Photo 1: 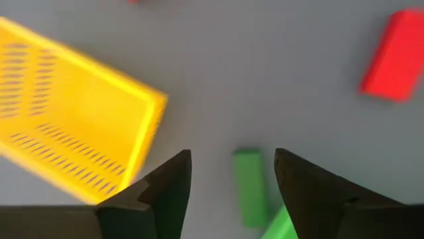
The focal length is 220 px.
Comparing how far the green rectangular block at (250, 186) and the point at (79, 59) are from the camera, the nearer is the point at (79, 59).
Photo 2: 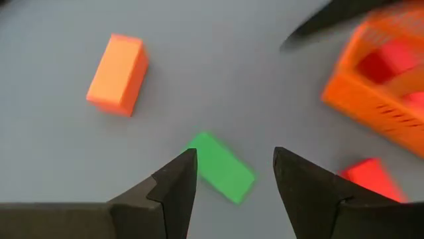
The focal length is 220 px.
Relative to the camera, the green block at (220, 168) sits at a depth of 16.8 centimeters.
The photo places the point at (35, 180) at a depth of 16.7 centimeters.
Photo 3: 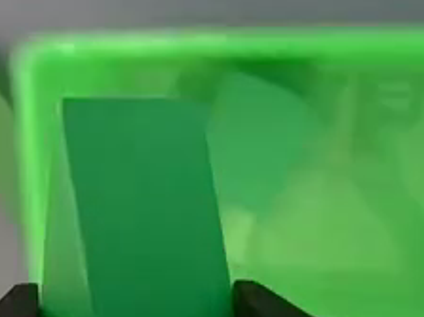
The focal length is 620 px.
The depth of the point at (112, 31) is 20.2 centimeters.
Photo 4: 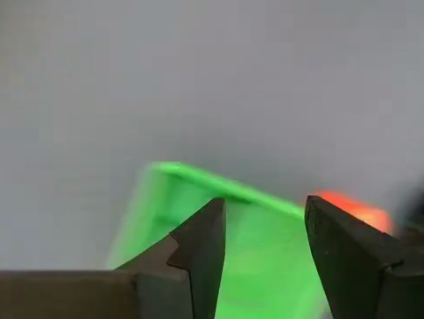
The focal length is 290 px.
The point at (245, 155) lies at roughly 25.2 centimeters from the camera.
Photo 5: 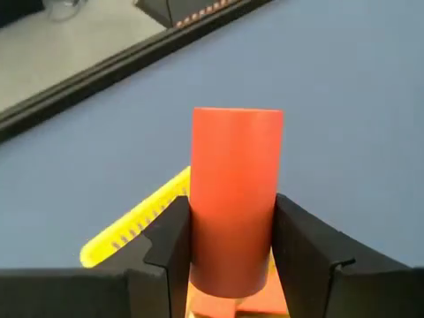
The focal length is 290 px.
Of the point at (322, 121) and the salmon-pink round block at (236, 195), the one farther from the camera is the point at (322, 121).
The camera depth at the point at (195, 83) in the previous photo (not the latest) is 23.6 centimeters.
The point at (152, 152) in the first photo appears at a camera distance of 22.7 centimeters.
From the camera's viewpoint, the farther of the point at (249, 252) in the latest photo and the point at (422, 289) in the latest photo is the point at (249, 252) in the latest photo.
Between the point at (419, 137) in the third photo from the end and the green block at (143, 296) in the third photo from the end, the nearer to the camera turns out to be the green block at (143, 296) in the third photo from the end.
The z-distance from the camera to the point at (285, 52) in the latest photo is 39.5 centimeters.
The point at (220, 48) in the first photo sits 19.2 centimeters from the camera.
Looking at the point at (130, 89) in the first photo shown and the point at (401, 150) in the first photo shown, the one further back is the point at (401, 150) in the first photo shown.
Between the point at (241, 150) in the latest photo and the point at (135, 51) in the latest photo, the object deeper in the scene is the point at (135, 51) in the latest photo.
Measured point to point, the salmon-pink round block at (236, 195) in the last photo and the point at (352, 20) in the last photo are 46.5 centimeters apart.
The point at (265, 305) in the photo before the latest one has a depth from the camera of 27.8 centimeters.
